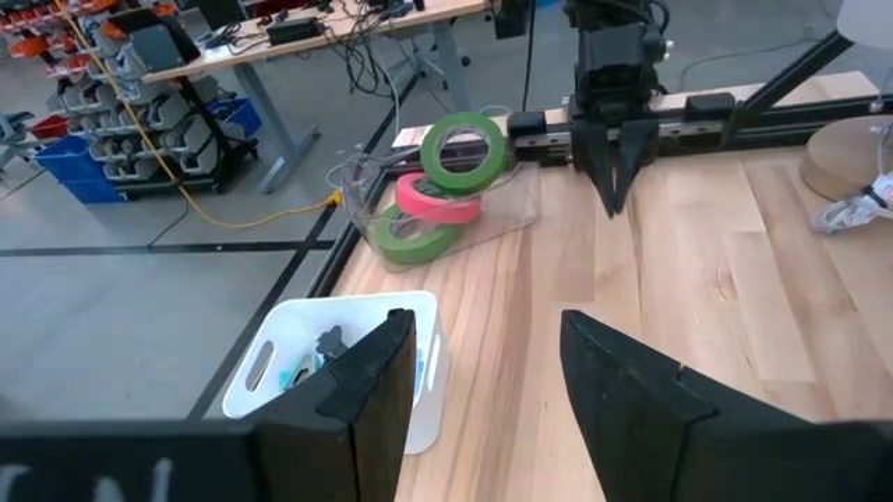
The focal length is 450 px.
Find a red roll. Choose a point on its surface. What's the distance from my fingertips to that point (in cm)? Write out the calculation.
Where the fingertips would meet: pixel (492, 333), depth ≈ 11.0 cm
Red roll: pixel (433, 208), depth ≈ 59.2 cm
Ahead = object depth − fingertip depth = 59.2 − 11.0 = 48.2 cm
Right of the fingertips ≈ -3.2 cm
Down from the fingertips ≈ -8.0 cm
Straight-line distance = √(ahead² + right² + down²) = √(48.2² + (-3.2)² + (-8.0)²) = 49.0 cm
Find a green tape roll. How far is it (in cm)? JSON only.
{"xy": [461, 183], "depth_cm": 61.1}
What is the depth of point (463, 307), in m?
0.537
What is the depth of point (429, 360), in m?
0.402
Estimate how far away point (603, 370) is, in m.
0.082
